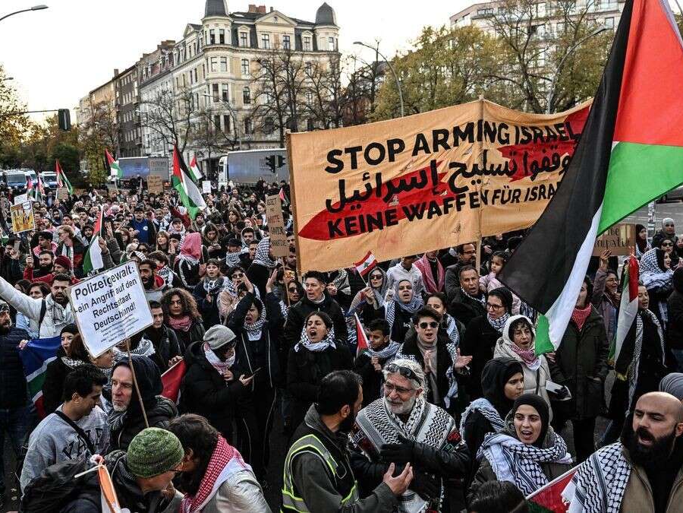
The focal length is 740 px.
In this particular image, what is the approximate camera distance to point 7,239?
1598 centimetres

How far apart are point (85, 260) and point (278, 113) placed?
52.2m

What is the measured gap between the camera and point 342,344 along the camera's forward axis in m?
6.05

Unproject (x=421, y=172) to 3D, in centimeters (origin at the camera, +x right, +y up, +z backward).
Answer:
(65, 68, -602)

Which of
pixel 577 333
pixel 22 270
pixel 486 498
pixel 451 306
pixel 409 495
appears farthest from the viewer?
pixel 22 270

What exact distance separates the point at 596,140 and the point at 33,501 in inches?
132

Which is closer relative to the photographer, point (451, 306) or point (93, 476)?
point (93, 476)

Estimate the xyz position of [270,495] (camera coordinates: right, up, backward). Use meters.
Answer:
(-0.59, -1.99, -6.20)

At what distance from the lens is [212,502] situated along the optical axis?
131 inches

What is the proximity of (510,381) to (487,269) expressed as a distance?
572 cm

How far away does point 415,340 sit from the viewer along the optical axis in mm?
5804

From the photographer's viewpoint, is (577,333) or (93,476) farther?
(577,333)

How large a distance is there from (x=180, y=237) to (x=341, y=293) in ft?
21.7

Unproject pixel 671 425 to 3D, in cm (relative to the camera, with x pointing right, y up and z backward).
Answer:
(146, -75, -332)

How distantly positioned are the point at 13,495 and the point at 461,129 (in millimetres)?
4873

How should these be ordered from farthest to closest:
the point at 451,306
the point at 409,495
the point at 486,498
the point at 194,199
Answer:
the point at 194,199
the point at 451,306
the point at 409,495
the point at 486,498

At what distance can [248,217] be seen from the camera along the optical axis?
16413 millimetres

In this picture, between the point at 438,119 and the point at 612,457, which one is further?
the point at 438,119

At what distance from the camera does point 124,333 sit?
5.05 meters

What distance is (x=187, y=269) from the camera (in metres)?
11.4

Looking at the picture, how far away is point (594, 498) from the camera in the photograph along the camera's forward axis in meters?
3.36

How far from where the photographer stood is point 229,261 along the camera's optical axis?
11.0 m

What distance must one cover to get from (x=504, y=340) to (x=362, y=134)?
6.33 feet
